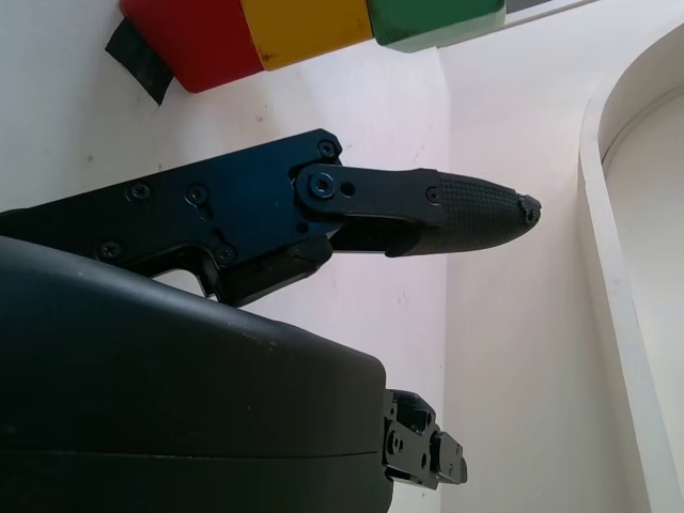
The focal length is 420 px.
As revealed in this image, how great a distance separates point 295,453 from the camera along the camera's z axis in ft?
0.238

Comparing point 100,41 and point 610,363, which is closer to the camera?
point 100,41

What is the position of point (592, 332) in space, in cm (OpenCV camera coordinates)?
(37.6, 11.7, 64.9)

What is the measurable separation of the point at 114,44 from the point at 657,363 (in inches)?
30.22

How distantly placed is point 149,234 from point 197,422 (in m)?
0.037

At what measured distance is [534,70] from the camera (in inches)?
38.49

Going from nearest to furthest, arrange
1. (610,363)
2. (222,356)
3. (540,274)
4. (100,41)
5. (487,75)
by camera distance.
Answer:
(222,356) < (100,41) < (610,363) < (540,274) < (487,75)

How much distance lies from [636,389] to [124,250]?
57.8 cm

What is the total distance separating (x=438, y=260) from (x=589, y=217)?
247mm

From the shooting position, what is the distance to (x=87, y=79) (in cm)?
16.0

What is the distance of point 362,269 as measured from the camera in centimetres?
39.1

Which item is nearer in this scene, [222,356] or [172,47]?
[222,356]

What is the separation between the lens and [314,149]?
0.321 feet

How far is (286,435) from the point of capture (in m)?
0.072

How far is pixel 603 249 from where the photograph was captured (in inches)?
23.53

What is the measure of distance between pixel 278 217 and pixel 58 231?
0.040 meters

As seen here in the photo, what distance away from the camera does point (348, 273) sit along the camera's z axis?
1.194 ft

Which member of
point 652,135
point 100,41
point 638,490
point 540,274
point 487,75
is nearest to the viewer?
point 100,41

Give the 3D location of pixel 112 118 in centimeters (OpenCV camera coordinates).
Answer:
(-9.6, -5.6, 16.8)

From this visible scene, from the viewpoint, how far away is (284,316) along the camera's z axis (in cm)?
27.1

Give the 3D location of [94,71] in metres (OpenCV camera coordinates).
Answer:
(-0.100, -0.073, 0.163)

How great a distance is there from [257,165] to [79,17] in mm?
129
